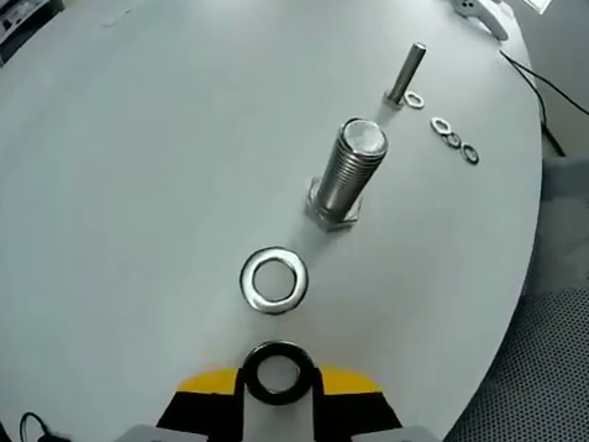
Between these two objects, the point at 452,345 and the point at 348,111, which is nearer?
the point at 452,345

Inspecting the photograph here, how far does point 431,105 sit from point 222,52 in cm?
18.8

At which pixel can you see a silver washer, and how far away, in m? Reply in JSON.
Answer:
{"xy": [275, 280], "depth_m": 0.136}

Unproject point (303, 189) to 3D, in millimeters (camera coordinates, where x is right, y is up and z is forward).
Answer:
(5, 19, 154)

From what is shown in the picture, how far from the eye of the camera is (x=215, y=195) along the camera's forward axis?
5.89 inches

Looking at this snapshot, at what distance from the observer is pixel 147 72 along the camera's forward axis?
0.188 metres

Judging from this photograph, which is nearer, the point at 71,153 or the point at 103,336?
the point at 103,336

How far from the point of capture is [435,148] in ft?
0.572

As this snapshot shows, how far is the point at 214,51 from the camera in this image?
197 mm

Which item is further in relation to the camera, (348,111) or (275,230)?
(348,111)

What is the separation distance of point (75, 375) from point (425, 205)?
26.3 centimetres

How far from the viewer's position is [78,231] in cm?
13.7

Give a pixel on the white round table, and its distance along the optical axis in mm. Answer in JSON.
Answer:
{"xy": [133, 177], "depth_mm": 151}

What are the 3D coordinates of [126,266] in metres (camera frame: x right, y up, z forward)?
(-0.101, -0.025, 0.132)

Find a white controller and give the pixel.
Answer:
(474, 4)

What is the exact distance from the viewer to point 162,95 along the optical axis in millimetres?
176

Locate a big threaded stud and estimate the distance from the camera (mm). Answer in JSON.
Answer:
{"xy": [348, 172], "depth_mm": 97}

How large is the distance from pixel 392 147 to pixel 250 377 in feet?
0.554

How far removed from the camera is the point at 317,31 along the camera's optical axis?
0.708 feet

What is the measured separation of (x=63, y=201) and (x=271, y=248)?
168mm

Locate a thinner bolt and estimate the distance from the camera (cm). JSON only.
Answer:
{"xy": [406, 74], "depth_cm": 15.0}

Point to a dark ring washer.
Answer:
(277, 374)

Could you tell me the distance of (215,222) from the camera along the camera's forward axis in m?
0.144
